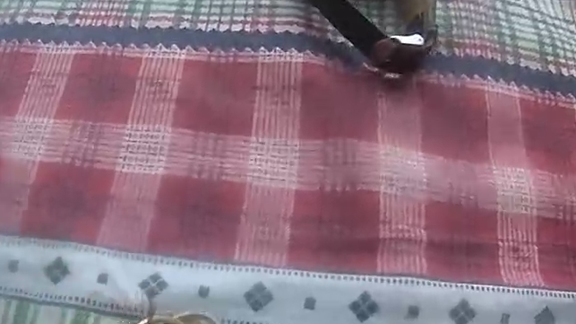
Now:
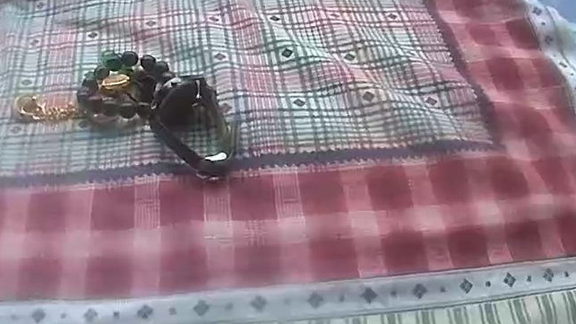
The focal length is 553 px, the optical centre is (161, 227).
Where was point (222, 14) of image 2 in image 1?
out of view
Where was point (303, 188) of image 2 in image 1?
[526, 123]
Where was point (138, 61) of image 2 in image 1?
out of view
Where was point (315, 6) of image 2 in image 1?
out of view
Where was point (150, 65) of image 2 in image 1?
out of view
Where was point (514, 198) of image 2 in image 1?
out of view
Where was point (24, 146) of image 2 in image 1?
out of view
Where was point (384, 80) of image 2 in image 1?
out of view
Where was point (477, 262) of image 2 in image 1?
out of view
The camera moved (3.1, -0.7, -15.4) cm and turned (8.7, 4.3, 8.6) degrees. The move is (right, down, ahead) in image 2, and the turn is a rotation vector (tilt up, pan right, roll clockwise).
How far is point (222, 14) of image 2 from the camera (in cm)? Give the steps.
Match in image 1: out of view, so can't triangulate
Estimated depth ≈ 43.7 cm
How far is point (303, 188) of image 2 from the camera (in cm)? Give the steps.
Match in image 1: (526, 123)
Lens distortion: too large to triangulate
Estimated depth ≈ 34.6 cm
